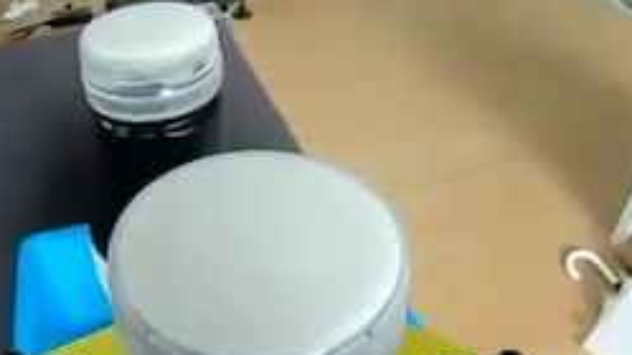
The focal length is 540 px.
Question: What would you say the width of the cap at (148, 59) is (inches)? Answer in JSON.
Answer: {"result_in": 1.5}

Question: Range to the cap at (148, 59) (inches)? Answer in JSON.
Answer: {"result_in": 5.4}

